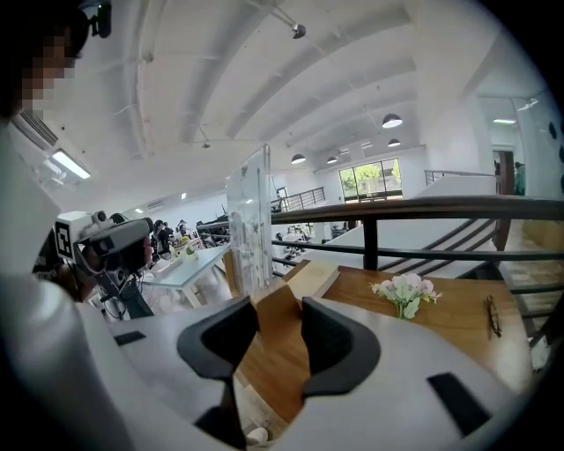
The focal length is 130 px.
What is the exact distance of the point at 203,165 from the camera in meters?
3.616

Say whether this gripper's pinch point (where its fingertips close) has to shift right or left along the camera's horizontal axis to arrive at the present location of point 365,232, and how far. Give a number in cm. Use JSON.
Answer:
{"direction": "right", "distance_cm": 37.9}

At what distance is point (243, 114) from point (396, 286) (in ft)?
15.070

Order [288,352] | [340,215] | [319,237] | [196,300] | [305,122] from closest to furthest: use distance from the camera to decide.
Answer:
1. [288,352]
2. [340,215]
3. [196,300]
4. [305,122]
5. [319,237]

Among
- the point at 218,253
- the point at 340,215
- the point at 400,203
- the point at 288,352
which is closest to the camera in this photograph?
the point at 288,352

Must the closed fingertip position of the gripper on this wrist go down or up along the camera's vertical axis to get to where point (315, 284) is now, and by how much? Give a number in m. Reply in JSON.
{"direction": "down", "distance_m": 0.158}

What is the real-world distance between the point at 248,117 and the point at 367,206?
4191 mm

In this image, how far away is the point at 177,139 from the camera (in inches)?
106.54

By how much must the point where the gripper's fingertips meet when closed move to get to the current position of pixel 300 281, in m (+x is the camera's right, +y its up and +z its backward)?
(0.086, -0.161, -0.425)

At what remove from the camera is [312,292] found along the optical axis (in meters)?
0.448

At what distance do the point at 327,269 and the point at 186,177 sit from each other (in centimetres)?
454.1

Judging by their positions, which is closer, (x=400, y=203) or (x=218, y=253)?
(x=400, y=203)

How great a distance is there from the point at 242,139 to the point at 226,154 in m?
0.925

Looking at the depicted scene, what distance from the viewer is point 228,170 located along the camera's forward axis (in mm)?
4175

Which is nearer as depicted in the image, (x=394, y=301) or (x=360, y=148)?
(x=394, y=301)

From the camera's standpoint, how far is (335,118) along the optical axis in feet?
12.396

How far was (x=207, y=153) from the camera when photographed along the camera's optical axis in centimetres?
361.5

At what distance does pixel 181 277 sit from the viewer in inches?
37.77

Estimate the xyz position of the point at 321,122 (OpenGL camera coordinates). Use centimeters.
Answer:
(146.1, 401.0, -408.2)

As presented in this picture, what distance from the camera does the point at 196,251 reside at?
5.375ft

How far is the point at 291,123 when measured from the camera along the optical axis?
373.9 cm

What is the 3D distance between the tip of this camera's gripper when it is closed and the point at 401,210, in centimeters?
55.2

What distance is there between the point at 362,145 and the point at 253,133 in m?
4.586

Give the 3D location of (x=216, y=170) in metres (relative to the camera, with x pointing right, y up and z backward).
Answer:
(-2.165, 1.970, -3.919)

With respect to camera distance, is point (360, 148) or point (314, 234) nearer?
point (360, 148)

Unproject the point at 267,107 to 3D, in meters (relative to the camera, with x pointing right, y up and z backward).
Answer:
(-0.404, 3.412, -2.901)

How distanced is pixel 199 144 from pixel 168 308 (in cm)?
443.0
